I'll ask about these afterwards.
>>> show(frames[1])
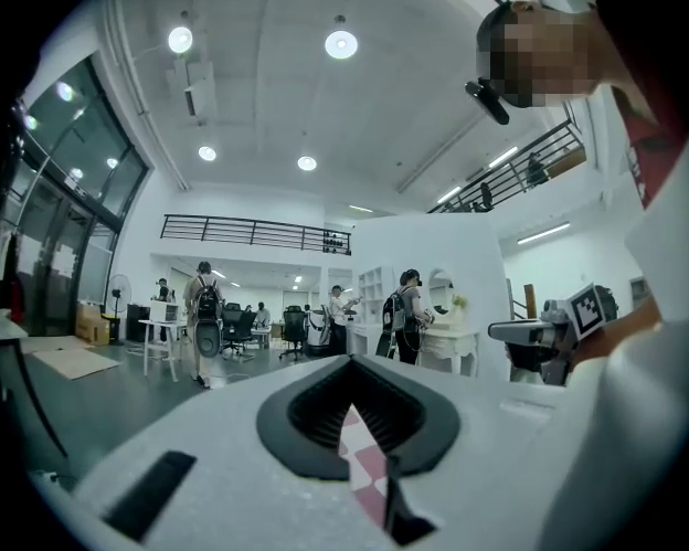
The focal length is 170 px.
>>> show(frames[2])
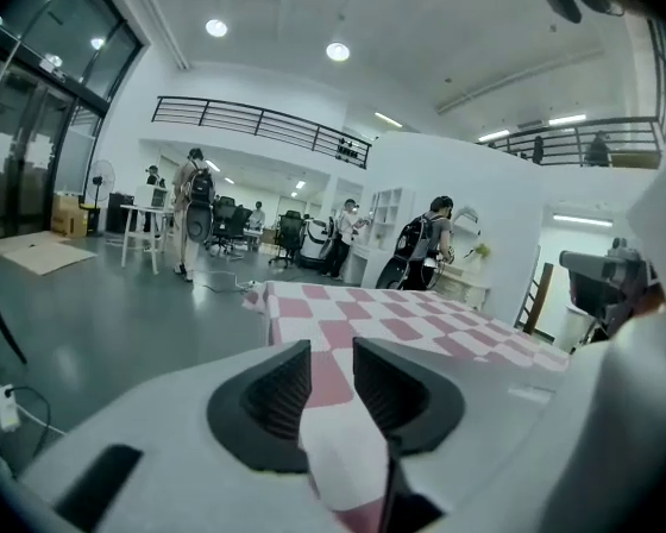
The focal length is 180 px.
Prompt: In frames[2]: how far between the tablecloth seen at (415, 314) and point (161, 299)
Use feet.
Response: 6.8 feet

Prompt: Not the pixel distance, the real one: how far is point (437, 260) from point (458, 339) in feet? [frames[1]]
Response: 3.9 feet

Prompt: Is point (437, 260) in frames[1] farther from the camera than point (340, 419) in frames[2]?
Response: yes

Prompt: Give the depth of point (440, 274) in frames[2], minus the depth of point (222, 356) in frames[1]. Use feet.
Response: -4.0 feet

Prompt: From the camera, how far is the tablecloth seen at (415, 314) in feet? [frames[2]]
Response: 1.6 feet

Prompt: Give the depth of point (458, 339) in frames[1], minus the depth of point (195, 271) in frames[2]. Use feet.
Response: -2.5 feet

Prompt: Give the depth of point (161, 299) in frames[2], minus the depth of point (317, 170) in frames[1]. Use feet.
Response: -13.4 feet

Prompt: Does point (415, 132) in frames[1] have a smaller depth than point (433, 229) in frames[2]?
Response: no

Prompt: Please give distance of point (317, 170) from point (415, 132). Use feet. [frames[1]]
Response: 11.7 feet

